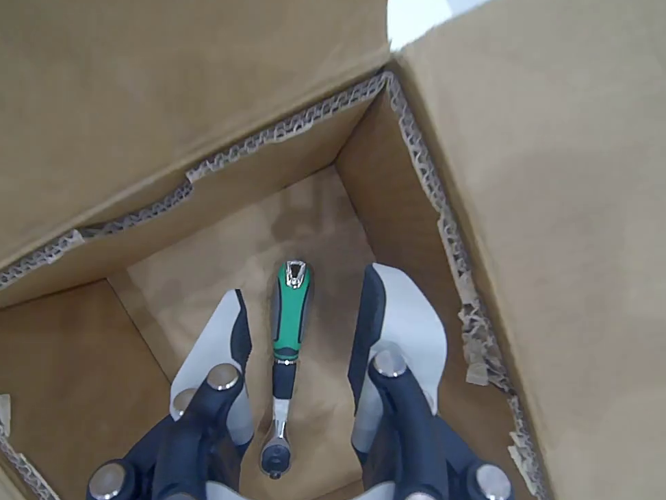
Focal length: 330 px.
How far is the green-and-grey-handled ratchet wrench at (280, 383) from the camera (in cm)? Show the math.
Actual span ≈ 19.3 cm
Edges: (269, 476), (296, 259)
Apparent span = √((296 − 269)² + (476 − 259)²) = 219 px
Depth = focal length × actual span / apparent span = 330 × 19.3 / 219 = 29.1 cm
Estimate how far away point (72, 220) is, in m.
0.13
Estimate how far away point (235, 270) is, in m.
0.29
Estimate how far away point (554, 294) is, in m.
0.13
